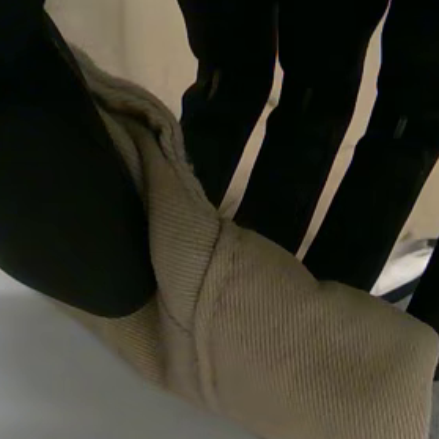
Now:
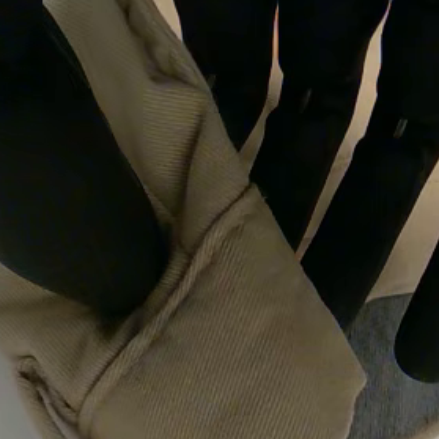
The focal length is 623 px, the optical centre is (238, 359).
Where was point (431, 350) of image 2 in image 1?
moved
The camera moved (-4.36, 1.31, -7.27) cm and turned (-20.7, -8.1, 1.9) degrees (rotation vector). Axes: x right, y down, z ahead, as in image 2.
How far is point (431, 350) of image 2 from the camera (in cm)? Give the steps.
Same point in image 1: it moved, so can't triangulate
Depth: about 12.6 cm
